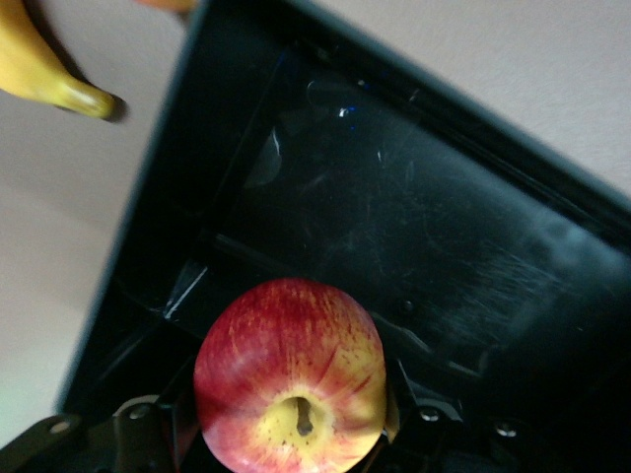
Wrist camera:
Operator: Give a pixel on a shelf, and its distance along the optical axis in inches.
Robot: Not in this picture
